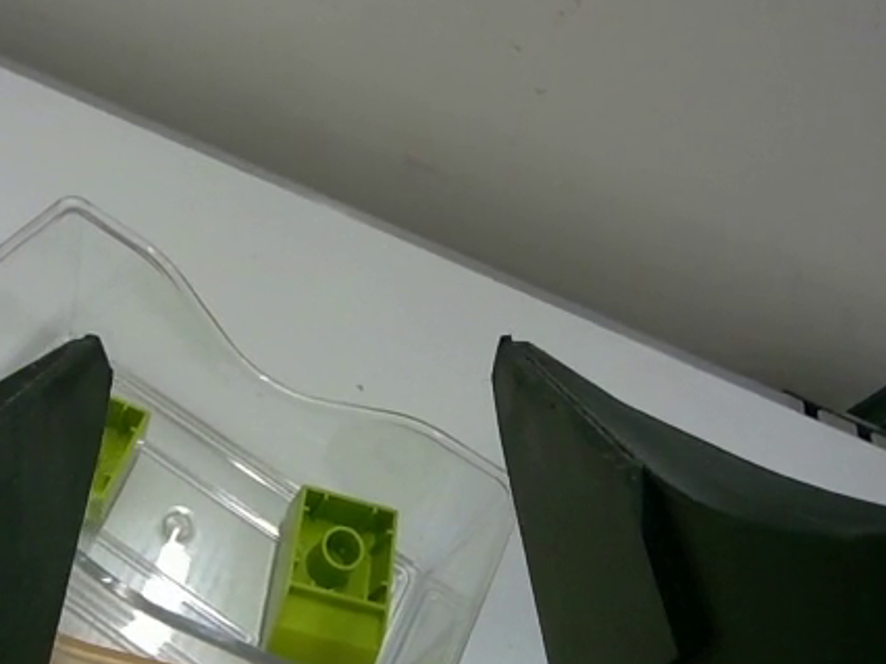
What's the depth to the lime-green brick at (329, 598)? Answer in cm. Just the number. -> 23
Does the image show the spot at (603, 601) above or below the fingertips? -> below
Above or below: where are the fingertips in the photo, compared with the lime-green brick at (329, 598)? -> above
